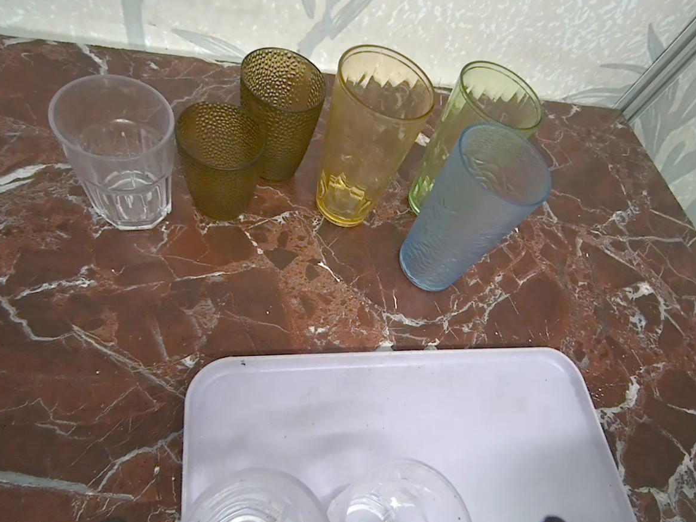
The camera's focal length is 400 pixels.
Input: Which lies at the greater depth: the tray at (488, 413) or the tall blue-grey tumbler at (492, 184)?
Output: The tray
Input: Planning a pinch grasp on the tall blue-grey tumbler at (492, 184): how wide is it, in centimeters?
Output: Approximately 7.0 centimeters
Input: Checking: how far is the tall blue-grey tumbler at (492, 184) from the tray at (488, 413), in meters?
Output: Approximately 0.193 meters
